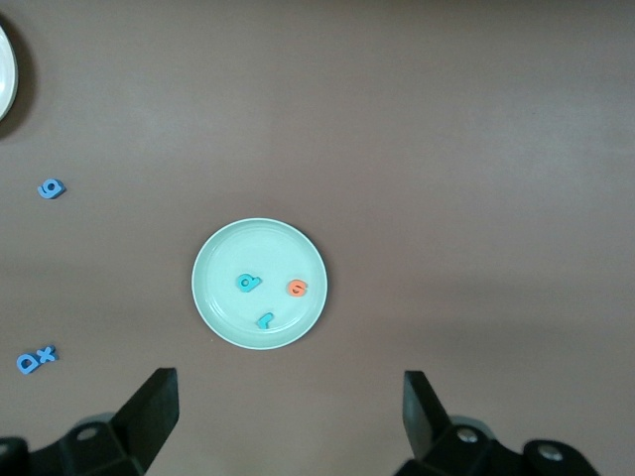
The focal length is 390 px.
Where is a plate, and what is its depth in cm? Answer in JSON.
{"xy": [259, 273], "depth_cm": 58.0}
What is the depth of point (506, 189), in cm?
55.9
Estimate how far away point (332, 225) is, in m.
0.57
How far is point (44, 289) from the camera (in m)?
0.60
